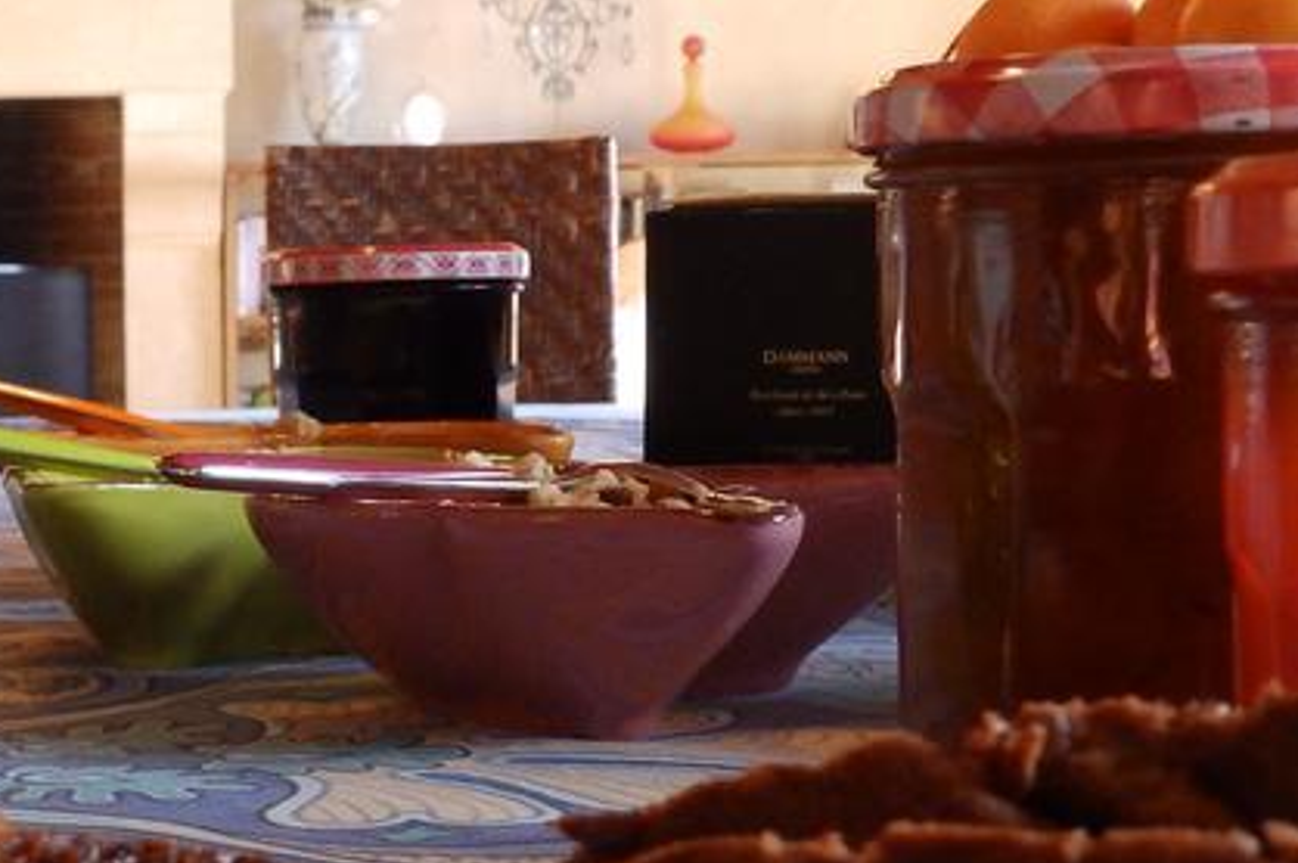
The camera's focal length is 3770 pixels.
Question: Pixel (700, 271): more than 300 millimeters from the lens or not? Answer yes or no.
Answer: Yes

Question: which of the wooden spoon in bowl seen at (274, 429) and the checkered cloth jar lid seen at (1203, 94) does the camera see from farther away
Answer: The wooden spoon in bowl.

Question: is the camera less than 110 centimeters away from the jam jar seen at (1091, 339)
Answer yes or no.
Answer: Yes

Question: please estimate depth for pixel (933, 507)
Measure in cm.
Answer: 53.1 centimeters.

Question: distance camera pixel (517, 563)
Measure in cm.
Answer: About 56.5 centimeters from the camera.

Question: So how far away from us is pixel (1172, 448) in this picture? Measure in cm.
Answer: The depth is 50.6 centimeters.

